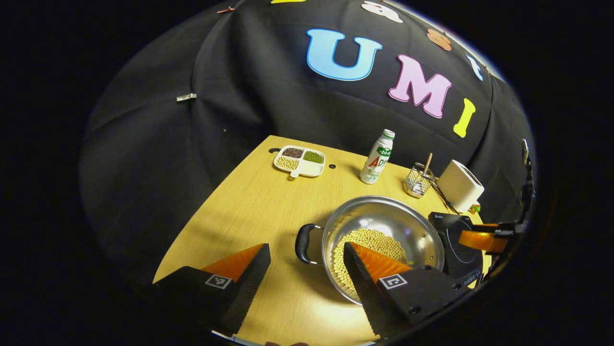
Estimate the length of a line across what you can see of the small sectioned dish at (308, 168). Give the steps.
True size ≈ 16.1 cm
Edge pixels: (275, 157), (324, 167)
Apparent size = √((324 − 275)² + (167 − 157)²) = 50 px
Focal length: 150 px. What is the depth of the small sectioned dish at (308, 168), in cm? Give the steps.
Distance from the camera = focal length × true size / apparent size = 150 × 16.1 / 50 = 48.3 cm
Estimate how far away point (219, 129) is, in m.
0.623
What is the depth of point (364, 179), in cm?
48.8
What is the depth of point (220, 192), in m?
0.339
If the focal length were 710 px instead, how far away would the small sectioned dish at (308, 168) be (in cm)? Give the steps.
Distance from the camera = focal length × true size / apparent size = 710 × 16.1 / 50 = 228.6 cm
